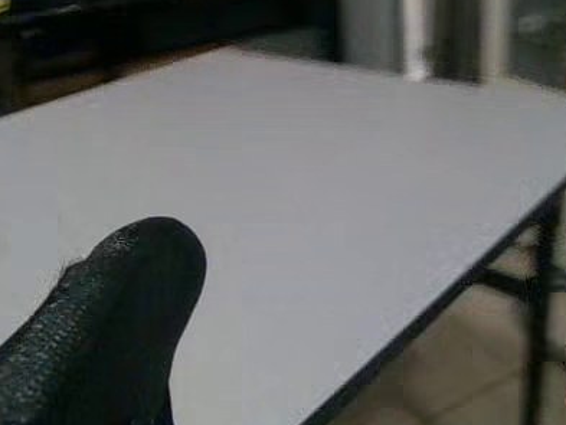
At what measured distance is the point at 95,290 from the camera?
0.074 meters

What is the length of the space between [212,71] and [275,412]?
66.9 centimetres

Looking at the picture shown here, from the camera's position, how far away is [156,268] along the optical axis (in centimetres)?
8.5

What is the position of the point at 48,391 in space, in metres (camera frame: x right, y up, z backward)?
(-0.024, -0.018, -0.062)

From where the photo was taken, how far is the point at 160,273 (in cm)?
8.6

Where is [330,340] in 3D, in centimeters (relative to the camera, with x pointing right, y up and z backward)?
(2.7, -7.3, -33.0)

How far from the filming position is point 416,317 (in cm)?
33.5

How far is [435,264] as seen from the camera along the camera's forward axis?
376mm

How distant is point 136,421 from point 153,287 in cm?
1.8

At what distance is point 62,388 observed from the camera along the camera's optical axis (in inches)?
2.47

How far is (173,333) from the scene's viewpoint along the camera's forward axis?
9.1 cm

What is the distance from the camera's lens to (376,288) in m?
0.363

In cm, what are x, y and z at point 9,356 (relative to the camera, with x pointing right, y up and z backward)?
(-2.9, -1.5, -6.5)

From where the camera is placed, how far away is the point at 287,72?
831 mm

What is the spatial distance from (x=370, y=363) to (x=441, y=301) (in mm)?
64
